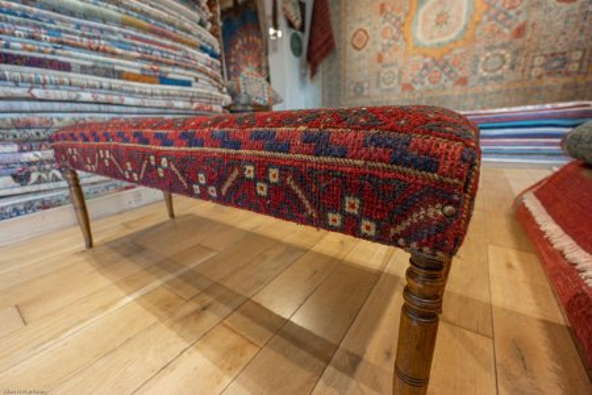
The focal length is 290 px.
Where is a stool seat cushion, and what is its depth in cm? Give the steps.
Position in the image: (305, 166)
Endpoints: (53, 142), (475, 182)
Apparent size = sqrt((475 - 53)^2 + (182 - 142)^2) = 424 px
Real size ≈ 75.2 cm
Distance = focal length * real size / apparent size = 290 * 75.2 / 424 = 51.4 cm
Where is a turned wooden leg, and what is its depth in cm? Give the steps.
Position in the image: (79, 204)
Endpoints: (69, 169), (90, 248)
Apparent size = sqrt((90 - 69)^2 + (248 - 169)^2) = 82 px
Real size ≈ 34.0 cm
Distance = focal length * real size / apparent size = 290 * 34.0 / 82 = 120.2 cm
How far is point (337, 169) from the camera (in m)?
0.484
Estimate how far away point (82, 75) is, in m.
1.441
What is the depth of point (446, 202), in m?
0.422
